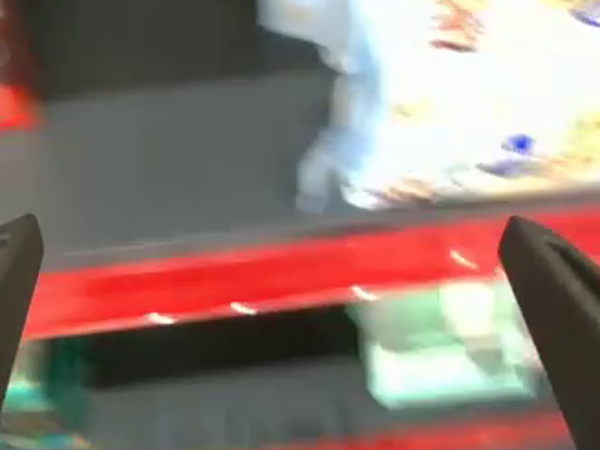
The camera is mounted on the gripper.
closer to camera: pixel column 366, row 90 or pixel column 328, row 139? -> pixel column 366, row 90
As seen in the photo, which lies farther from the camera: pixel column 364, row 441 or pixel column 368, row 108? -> pixel column 364, row 441
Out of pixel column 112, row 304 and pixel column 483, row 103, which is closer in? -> pixel column 483, row 103
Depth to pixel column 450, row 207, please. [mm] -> 334
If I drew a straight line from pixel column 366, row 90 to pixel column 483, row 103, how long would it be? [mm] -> 51
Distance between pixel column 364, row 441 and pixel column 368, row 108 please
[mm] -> 480
